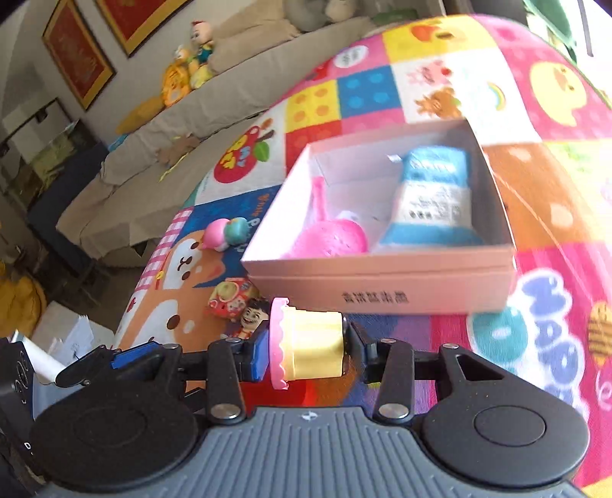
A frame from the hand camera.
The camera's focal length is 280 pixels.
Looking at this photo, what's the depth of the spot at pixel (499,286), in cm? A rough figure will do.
Approximately 16 centimetres
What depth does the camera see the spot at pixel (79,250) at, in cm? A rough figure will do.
Approximately 169 centimetres
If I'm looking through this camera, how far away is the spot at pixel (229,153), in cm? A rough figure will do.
Approximately 52 centimetres
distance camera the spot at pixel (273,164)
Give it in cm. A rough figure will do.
Approximately 45 centimetres
